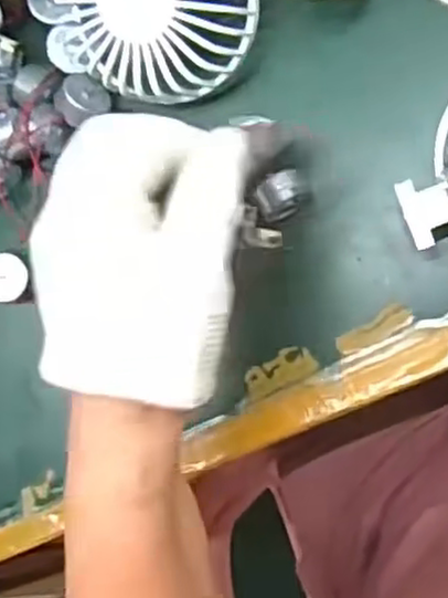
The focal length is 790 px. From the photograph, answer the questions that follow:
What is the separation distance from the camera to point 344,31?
14.21 inches

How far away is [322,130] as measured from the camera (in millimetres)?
369

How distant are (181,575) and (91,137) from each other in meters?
0.16

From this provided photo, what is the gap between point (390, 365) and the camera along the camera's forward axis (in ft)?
1.14

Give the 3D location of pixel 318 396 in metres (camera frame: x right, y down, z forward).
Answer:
(0.044, 0.044, 0.359)

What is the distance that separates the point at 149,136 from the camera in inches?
10.87

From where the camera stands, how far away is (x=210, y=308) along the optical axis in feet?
0.85

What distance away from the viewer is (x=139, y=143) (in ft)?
0.90

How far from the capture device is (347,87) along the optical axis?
36.5cm

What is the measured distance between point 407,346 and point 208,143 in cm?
13.7

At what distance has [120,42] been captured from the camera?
344 mm

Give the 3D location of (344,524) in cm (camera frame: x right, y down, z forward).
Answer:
(7.2, 13.2, 46.1)

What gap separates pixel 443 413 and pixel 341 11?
225 millimetres

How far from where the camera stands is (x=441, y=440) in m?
0.42

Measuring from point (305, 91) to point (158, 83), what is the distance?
7.1cm

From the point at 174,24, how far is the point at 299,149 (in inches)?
3.13

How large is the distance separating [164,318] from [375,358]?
0.423 feet

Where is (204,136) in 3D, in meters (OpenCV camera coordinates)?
(-0.006, -0.056, 0.272)
